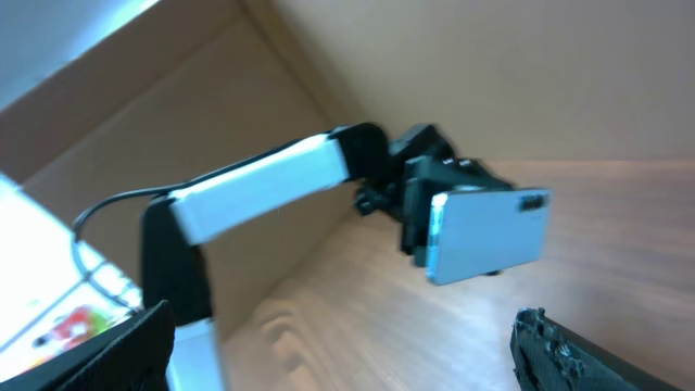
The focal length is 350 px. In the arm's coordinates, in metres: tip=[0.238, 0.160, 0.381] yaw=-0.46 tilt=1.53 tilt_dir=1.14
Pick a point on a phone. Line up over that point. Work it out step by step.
Phone: at (485, 235)
Spot straight below the gripper: below the image
Error right in the image ≈ 0.044 m
Error up in the image ≈ 0.164 m
Image right, in the arm's axes = (cos(yaw), sin(yaw)) = (cos(-0.46), sin(-0.46)) = (0.896, -0.444)
Image up, in the arm's axes = (-sin(yaw), cos(yaw)) = (0.444, 0.896)
Move = error right · image right + error up · image up = 0.044 · (0.896, -0.444) + 0.164 · (0.444, 0.896) = (0.112, 0.127) m
Target = tip + move = (0.238, 0.160) + (0.112, 0.127) = (0.350, 0.287) m
Length of the move = √(0.112² + 0.127²) = 0.169 m
Lined up to begin with (within 0.02 m)? 0.169 ≥ 0.02, so no
